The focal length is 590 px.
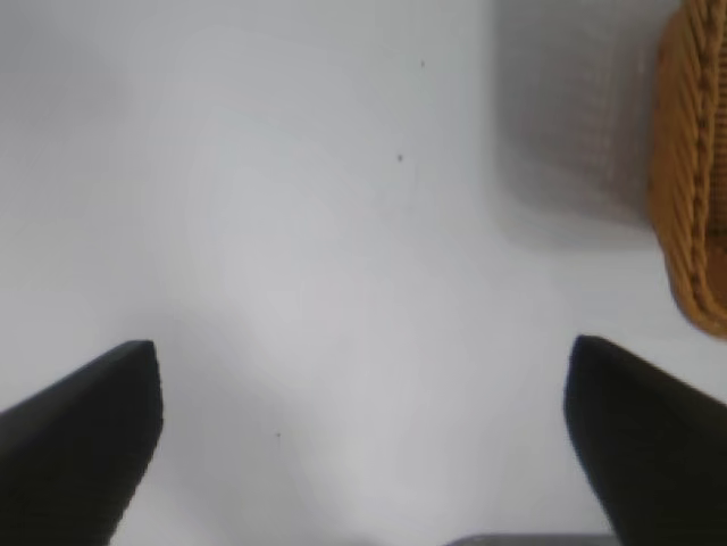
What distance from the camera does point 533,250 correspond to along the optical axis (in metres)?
0.344

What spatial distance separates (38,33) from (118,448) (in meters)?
0.278

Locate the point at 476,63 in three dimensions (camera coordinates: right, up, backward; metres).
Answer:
(0.057, 0.105, -0.319)

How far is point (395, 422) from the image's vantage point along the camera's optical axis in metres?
0.362

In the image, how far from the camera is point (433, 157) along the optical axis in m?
0.329

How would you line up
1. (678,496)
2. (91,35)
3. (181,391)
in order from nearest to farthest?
(678,496) → (91,35) → (181,391)

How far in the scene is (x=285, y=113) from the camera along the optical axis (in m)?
0.319

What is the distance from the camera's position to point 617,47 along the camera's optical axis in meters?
0.321

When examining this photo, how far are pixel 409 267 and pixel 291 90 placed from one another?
11.9 centimetres

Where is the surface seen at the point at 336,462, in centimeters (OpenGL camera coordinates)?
(-2.1, -12.7, -36.5)

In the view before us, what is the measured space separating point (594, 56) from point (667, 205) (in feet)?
0.295

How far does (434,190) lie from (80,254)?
0.201 metres

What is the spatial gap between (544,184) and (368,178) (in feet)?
0.331

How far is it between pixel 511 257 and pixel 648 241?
81mm

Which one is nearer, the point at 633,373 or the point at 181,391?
the point at 633,373

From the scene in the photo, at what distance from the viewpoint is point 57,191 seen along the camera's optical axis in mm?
321

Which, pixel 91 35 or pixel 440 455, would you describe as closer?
pixel 91 35

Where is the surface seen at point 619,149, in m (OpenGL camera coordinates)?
(0.141, 0.061, -0.334)

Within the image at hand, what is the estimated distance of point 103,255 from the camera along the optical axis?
330mm

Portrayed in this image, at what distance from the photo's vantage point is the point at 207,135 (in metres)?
0.319

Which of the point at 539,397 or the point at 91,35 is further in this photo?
the point at 539,397

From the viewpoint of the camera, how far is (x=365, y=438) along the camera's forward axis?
0.363m

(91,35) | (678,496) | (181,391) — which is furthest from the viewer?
(181,391)
